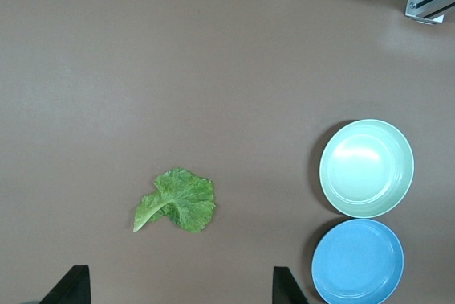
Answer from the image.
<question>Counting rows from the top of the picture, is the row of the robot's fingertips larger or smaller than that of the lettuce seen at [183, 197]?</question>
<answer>Larger</answer>
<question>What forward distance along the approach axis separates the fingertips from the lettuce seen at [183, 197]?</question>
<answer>About 445 mm</answer>
